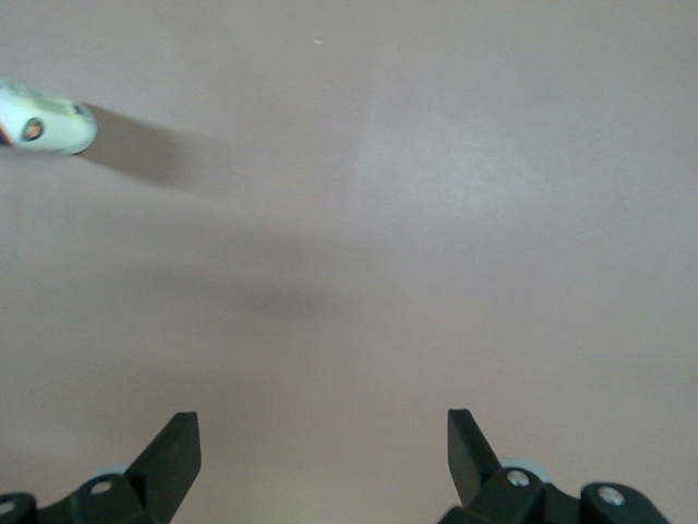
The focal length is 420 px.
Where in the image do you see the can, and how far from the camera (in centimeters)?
(44, 124), 47.2 centimeters

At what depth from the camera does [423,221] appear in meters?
0.576

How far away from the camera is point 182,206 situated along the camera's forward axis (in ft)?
1.929

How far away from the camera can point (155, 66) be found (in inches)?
21.98

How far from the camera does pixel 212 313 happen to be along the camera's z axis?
612 millimetres

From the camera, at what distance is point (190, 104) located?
1.853 ft

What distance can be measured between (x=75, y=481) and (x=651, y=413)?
0.882m

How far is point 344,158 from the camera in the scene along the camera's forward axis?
567 millimetres

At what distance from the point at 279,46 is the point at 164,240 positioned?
308mm

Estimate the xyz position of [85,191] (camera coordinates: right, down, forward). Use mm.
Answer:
(-376, -102, 591)

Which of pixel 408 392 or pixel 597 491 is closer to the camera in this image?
pixel 597 491

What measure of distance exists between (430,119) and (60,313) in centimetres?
60.2

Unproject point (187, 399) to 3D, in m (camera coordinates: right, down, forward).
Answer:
(-0.249, 0.205, 0.635)

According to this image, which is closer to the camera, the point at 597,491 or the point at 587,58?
the point at 597,491

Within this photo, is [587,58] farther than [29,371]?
No

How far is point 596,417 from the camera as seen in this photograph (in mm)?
611

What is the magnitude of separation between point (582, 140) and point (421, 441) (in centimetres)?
47.8

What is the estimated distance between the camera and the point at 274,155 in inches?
22.48
